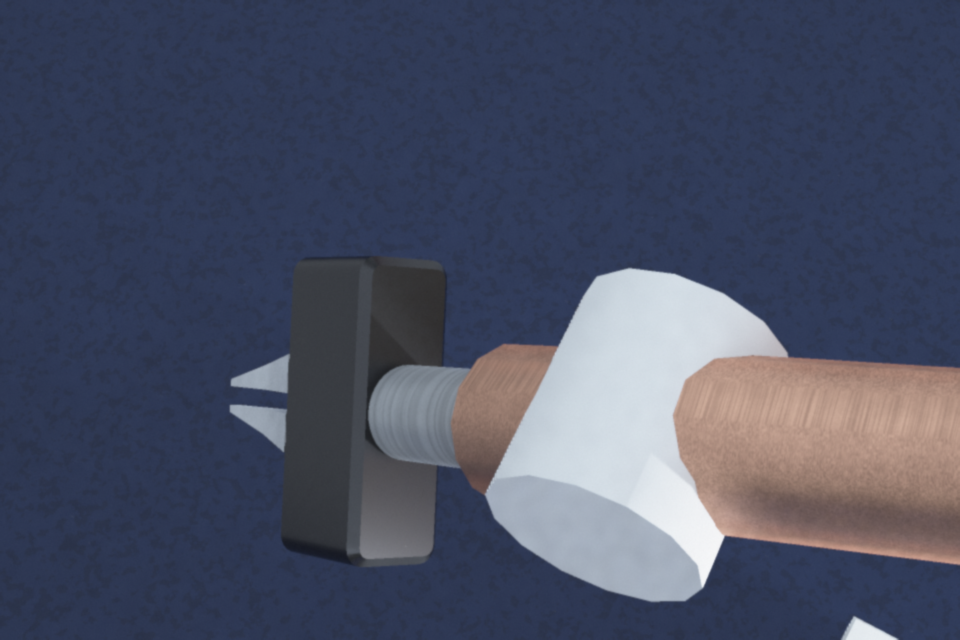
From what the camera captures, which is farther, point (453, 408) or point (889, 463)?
point (453, 408)

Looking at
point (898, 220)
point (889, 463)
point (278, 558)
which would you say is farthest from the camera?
point (898, 220)

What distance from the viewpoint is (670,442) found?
0.570 m

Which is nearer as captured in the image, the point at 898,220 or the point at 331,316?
the point at 331,316

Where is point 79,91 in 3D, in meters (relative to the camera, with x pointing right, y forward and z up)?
(-0.524, 2.244, 0.299)

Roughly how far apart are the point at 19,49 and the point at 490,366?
70.18 inches

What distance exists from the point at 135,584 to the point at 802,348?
0.830 m

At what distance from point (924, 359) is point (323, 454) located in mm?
1461

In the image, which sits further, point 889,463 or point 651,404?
point 651,404

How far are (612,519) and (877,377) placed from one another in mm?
98

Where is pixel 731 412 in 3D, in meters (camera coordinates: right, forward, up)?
(0.083, 0.564, -0.030)

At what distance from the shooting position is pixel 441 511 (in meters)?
1.962

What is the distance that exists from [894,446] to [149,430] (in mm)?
1566

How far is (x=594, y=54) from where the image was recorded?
7.475 ft

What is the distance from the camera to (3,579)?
75.55 inches

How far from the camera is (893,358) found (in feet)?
6.762

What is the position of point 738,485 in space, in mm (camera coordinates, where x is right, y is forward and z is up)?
(85, 562, -54)

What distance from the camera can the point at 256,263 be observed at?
2119 mm

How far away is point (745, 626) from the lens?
1.898 metres

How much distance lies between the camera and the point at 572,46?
2.285 meters

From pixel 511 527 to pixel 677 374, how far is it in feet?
0.285

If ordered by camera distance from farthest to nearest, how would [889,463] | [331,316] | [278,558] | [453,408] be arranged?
[278,558]
[331,316]
[453,408]
[889,463]

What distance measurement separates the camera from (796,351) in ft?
6.774
